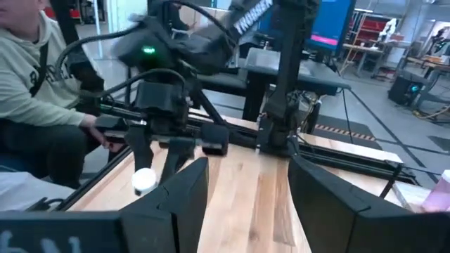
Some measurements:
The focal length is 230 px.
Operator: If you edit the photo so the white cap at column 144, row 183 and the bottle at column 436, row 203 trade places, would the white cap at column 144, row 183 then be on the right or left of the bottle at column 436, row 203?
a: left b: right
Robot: b
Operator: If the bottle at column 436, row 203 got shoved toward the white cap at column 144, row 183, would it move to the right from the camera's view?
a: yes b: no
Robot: b
